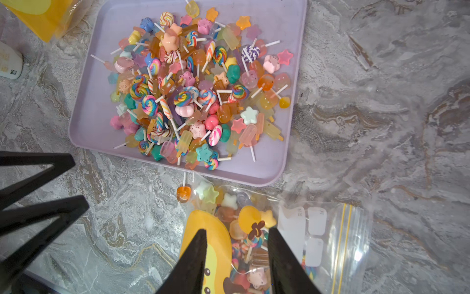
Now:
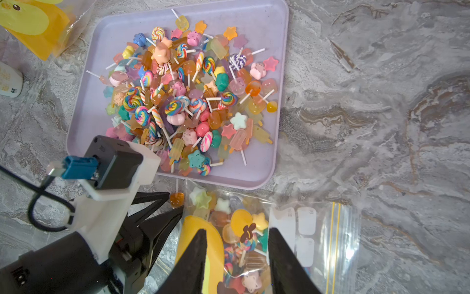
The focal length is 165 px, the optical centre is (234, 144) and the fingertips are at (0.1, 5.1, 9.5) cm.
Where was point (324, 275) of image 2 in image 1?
[331, 275]
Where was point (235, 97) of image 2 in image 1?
[246, 91]
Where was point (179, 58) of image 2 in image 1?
[188, 46]
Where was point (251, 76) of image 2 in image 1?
[264, 69]
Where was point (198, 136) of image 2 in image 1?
[206, 129]
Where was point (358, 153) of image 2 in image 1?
[372, 154]
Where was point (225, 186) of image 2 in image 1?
[233, 181]
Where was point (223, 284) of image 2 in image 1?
[229, 280]
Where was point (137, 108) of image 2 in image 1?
[144, 97]
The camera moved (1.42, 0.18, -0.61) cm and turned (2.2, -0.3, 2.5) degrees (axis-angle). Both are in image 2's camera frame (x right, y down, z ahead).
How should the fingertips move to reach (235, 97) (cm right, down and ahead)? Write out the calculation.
Same point in image 1: (246, 91)
Lens distortion: small
With the camera's turn undone = (246, 91) rotated by (-2.2, 0.3, -2.5) degrees = (245, 97)
Parallax in x = 245 - 235 = 10 px
Pixels from centre = 245 - 234 = 11 px
Depth = (focal length * move right - pixels from centre * move ahead) / parallax = (165 * 1.42 - 11 * (-0.61)) / 10 = (234.3 - (-6.71)) / 10 = 241.01 / 10 = 24.1 cm
Right of the camera ≈ 0.0 cm
Down from the camera ≈ -6.3 cm
From the fingertips = (right, down, depth) - fingertips = (0.0, -6.3, 24.1) - (0.1, 5.1, 9.5) = (-0.1, -11.4, 14.6) cm
Between the fingers? no
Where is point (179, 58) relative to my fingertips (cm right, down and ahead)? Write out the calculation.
Same point in image 1: (188, 46)
Lens distortion: small
With the camera's turn undone = (188, 46) rotated by (-2.2, 0.3, -2.5) degrees = (186, 57)
Parallax in x = 186 - 179 = 7 px, too small to triangulate
Depth by eye ≈ 26.3 cm
Right of the camera ≈ -8.9 cm
Down from the camera ≈ -12.8 cm
From the fingertips = (right, down, depth) - fingertips = (-8.9, -12.8, 26.3) - (0.1, 5.1, 9.5) = (-9.0, -17.9, 16.8) cm
Between the fingers? no
